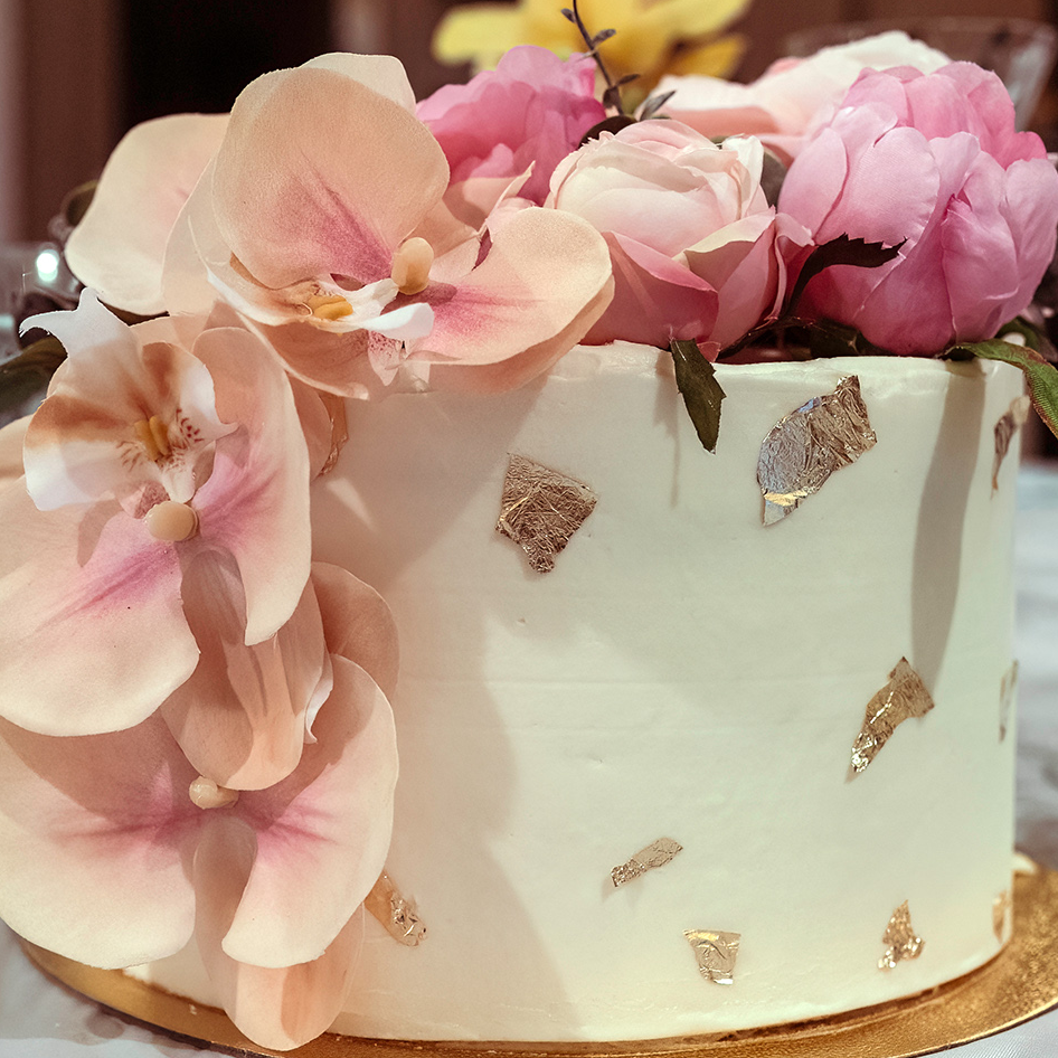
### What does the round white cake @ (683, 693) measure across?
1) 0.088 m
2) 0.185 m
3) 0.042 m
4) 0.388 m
2

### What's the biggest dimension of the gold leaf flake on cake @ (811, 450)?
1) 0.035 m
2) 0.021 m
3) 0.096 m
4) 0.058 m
1

